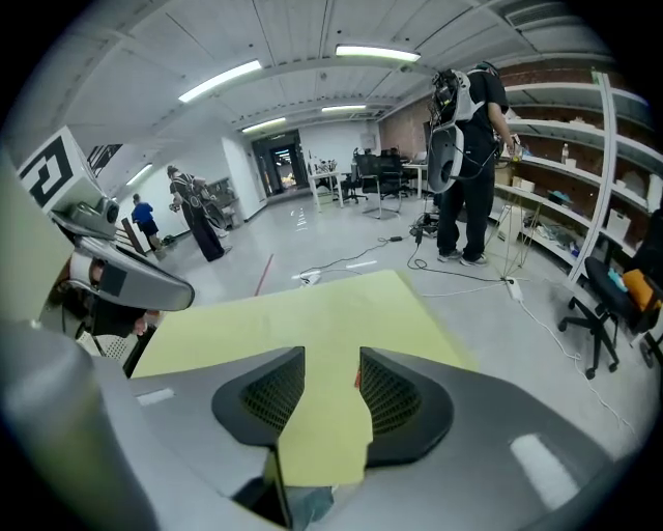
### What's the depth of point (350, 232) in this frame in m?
I'd say 1.95 meters.

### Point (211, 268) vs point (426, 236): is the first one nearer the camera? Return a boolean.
false

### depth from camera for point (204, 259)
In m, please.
The camera is 2.22 meters from point (204, 259).

